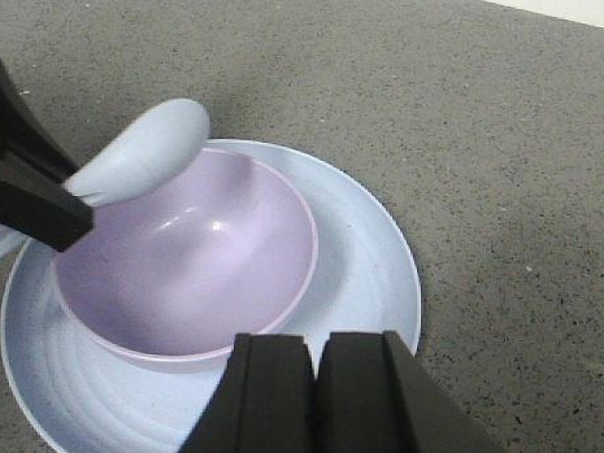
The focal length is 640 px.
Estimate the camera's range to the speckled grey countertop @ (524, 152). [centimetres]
Around 47.3 centimetres
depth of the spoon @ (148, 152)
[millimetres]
Around 286 millimetres
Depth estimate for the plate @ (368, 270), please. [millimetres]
Around 388 millimetres
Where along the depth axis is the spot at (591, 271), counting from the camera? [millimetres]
Around 409 millimetres
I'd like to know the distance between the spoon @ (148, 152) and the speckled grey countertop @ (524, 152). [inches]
Around 11.8 inches
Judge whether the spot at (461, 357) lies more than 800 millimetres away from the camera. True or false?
False
